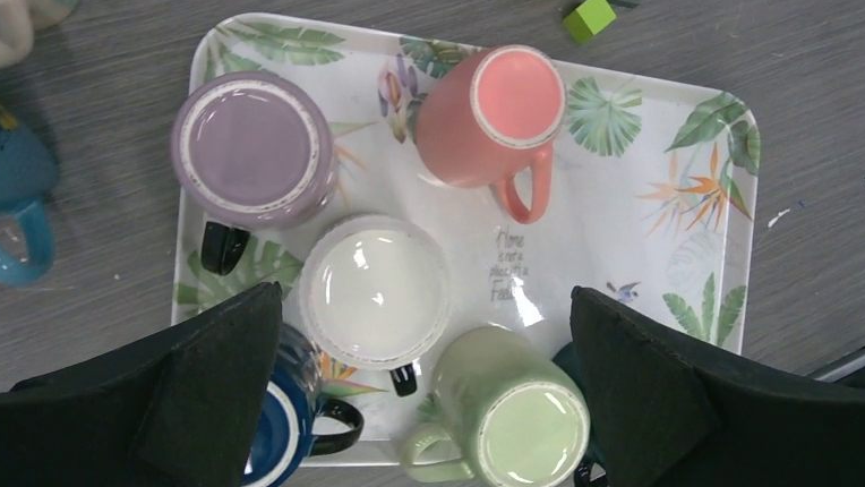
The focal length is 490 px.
If a printed copy of the photo were rotated by 180 degrees once, where would the blue mug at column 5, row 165 be, left or right?
a) right
b) left
a)
Gripper yanks the blue mug sideways, camera view: which way does it go, left or right?
a) left
b) right
b)
